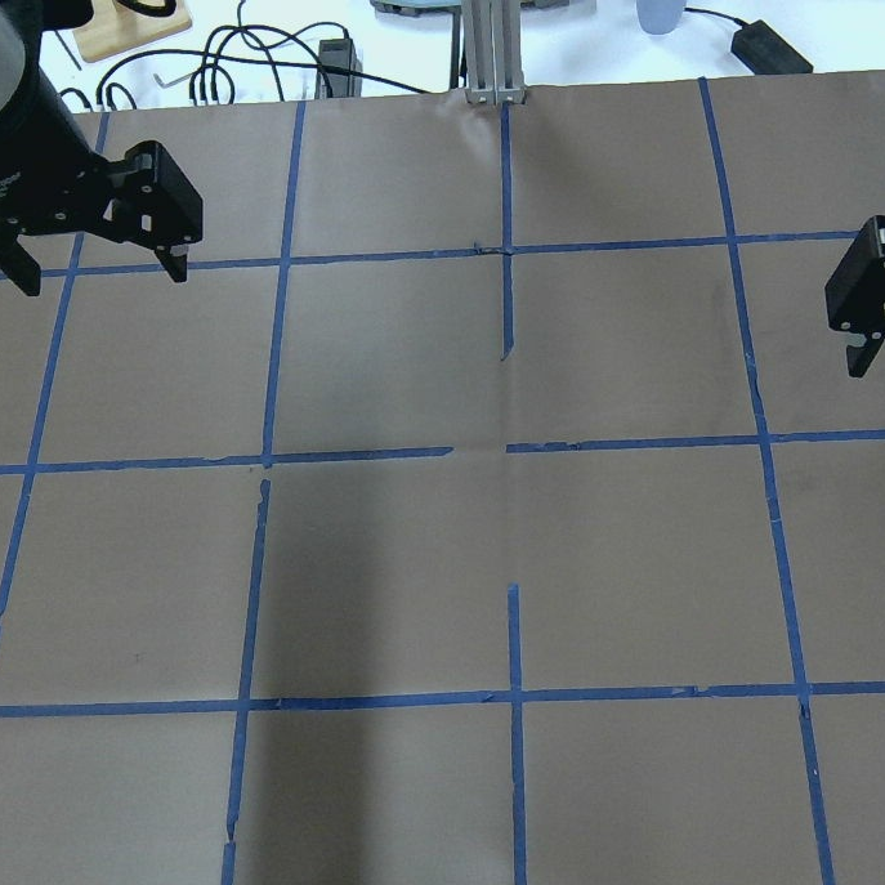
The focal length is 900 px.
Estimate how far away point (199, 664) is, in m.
0.809
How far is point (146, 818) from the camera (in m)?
0.761
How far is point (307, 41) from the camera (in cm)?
122.4
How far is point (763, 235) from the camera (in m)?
0.972
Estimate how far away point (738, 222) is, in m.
0.985
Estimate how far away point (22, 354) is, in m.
0.959
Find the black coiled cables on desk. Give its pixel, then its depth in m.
(323, 47), 1.216 m
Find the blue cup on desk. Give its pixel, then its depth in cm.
(656, 17), 118.9 cm
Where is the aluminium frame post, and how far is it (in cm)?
(492, 40), 98.5 cm
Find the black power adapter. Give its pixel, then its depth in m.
(756, 47), 1.162 m
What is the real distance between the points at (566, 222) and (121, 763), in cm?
69.4
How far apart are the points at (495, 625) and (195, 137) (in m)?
0.702
